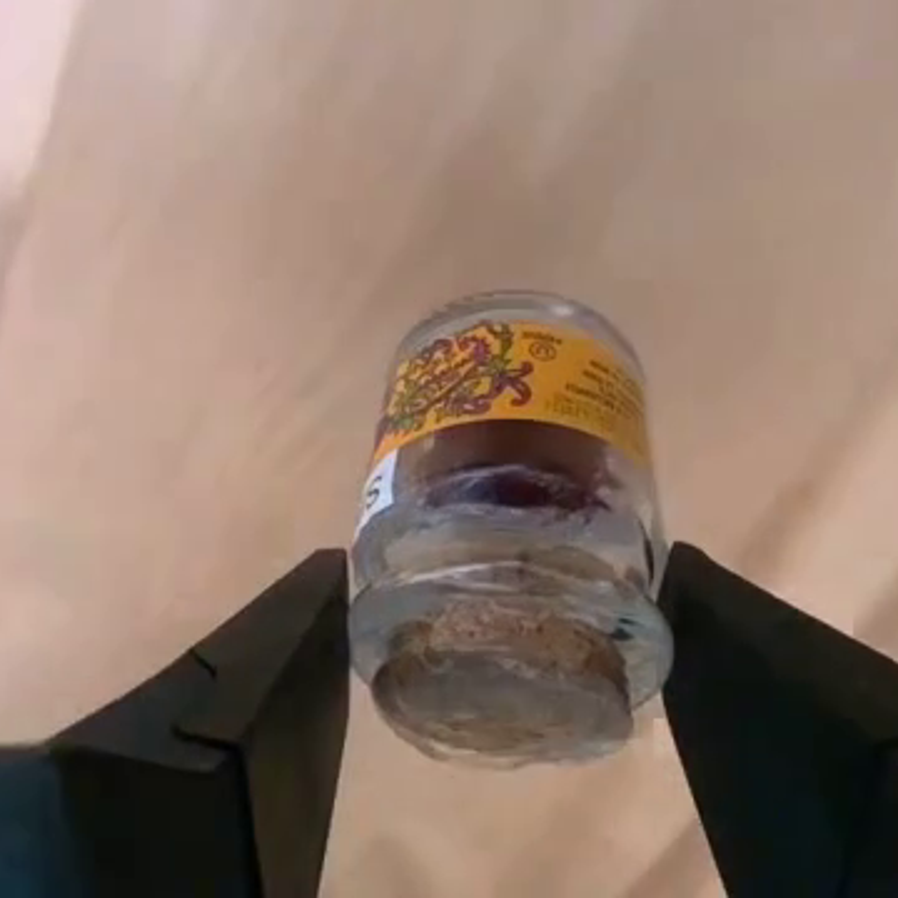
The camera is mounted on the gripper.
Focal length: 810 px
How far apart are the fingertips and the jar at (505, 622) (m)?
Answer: 0.029
